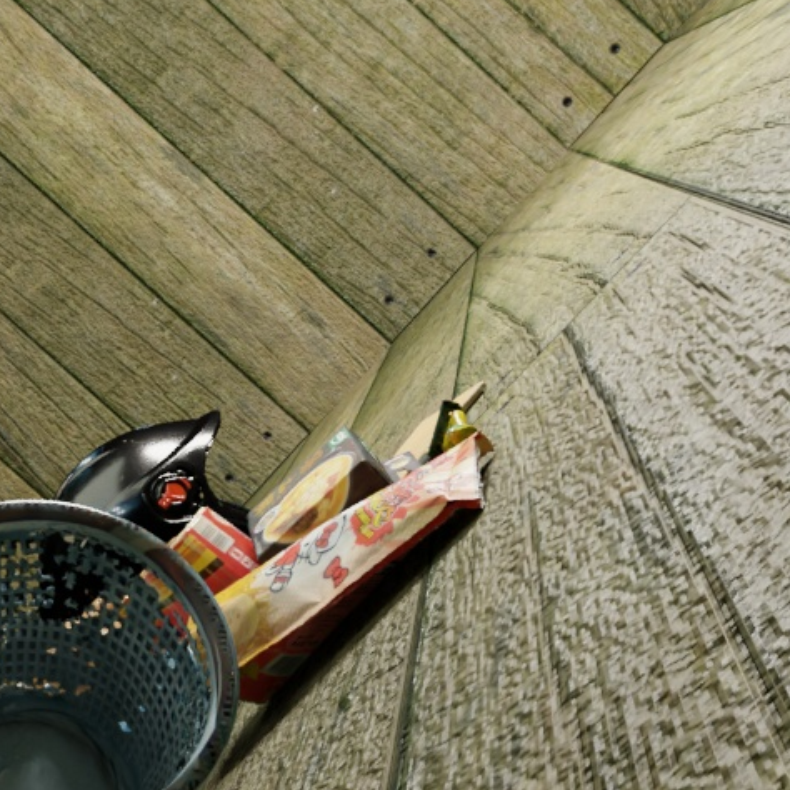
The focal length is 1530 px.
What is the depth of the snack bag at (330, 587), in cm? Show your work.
Edges: (237, 656), (474, 437)
True size ≈ 19.5 cm
Apparent size = sqrt((474 - 237)^2 + (656 - 437)^2) = 323 px
Depth = focal length * true size / apparent size = 1530 * 19.5 / 323 = 92.4 cm
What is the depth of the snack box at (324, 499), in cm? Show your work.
Edges: (259, 556), (424, 455)
True size ≈ 13.9 cm
Apparent size = sqrt((424 - 259)^2 + (556 - 455)^2) = 193 px
Depth = focal length * true size / apparent size = 1530 * 13.9 / 193 = 110.2 cm
